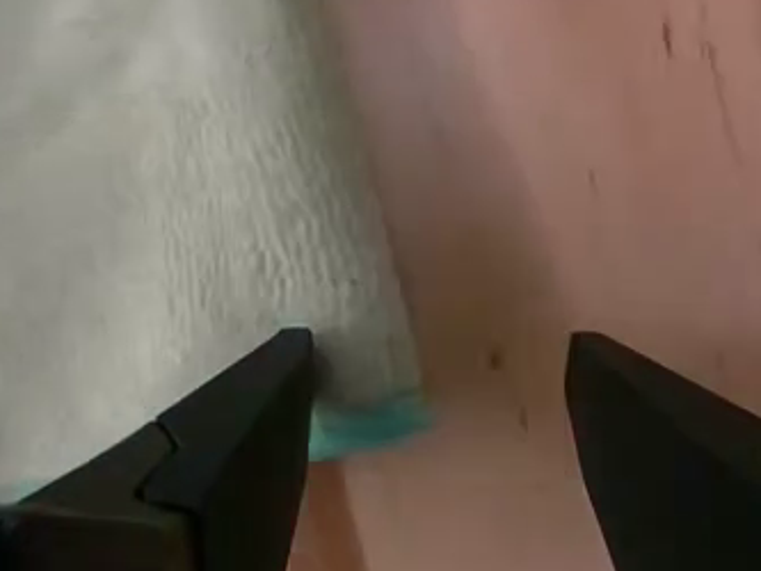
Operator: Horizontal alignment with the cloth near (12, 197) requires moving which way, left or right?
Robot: Hmm, left.
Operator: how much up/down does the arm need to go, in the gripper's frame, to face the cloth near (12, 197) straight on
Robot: Should be 0.7 inches up.
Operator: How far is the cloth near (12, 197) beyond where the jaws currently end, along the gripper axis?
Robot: The cloth near (12, 197) is 1.0 inches ahead.
